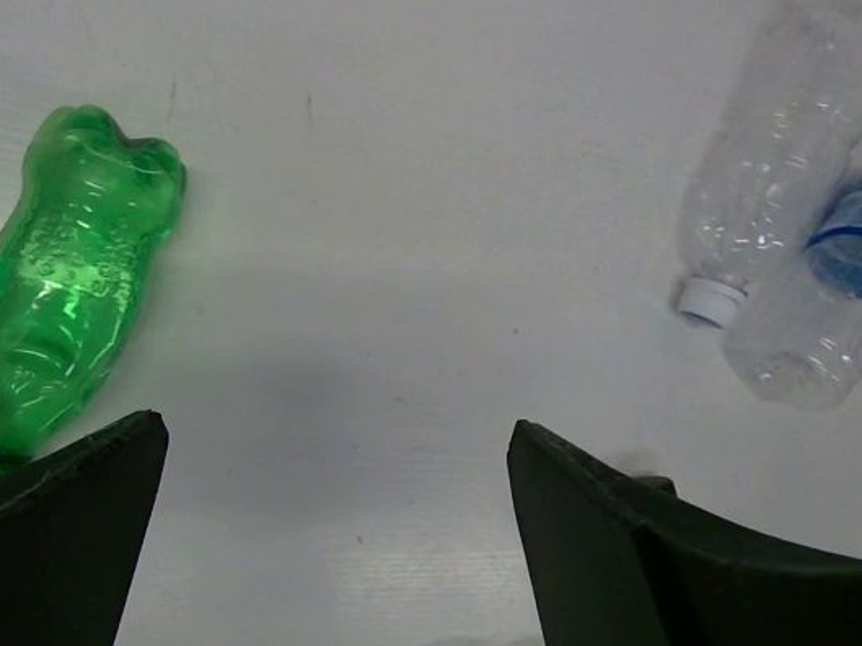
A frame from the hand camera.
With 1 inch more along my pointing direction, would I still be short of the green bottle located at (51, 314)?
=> Yes.
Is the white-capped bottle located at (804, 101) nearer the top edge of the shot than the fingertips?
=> Yes.
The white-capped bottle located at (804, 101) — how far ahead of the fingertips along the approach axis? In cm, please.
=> In the gripper's forward direction, the gap from the tips to the white-capped bottle located at (804, 101) measures 30.6 centimeters.
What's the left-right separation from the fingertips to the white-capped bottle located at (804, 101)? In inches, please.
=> In the left-right direction, the white-capped bottle located at (804, 101) is displaced from the claw by 11.4 inches right.
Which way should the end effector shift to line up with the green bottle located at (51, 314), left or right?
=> To line up with the green bottle located at (51, 314), the gripper must shift left.
